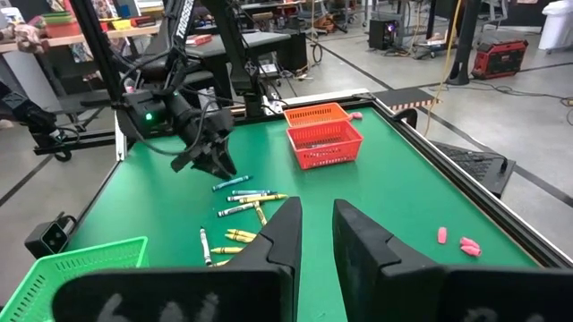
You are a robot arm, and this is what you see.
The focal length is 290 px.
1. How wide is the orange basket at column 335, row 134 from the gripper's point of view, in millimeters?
170 mm
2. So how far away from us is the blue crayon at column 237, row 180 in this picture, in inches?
24.5 in
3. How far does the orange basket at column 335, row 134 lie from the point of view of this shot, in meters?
0.732 m
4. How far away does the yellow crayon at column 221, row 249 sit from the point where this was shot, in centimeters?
45.9 cm
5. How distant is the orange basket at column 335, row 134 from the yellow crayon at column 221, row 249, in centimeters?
40.5 cm
